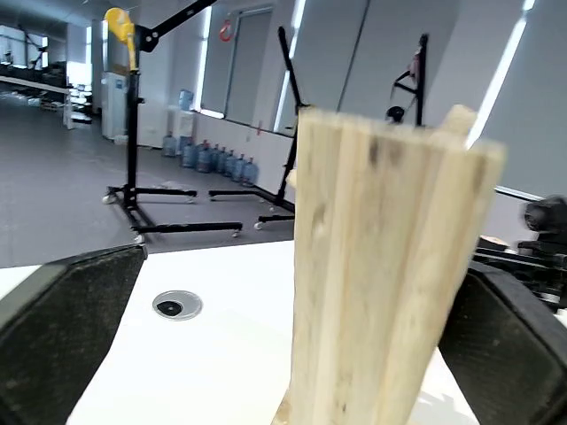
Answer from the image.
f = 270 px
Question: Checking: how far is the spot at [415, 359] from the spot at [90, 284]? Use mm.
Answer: The distance is about 81 millimetres.

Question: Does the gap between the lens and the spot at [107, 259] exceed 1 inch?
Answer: Yes

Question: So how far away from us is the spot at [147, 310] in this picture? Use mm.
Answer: Roughly 314 millimetres from the viewpoint.

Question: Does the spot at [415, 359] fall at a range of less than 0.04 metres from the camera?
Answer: No

